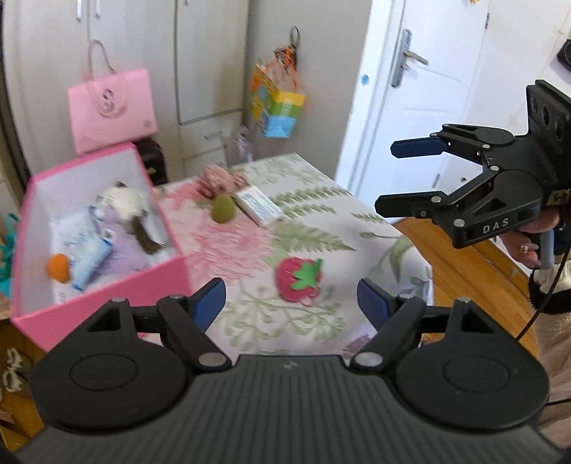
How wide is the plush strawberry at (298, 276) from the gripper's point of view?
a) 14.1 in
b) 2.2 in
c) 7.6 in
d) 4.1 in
b)
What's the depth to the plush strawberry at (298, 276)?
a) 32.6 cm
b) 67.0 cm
a)
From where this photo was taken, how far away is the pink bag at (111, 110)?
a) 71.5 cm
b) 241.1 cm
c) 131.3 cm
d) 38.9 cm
a)
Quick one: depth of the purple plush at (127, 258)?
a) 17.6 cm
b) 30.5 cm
b)
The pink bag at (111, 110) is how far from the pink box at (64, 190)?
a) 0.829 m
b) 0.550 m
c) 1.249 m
b)
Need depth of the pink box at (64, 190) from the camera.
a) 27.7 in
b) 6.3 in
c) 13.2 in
c)
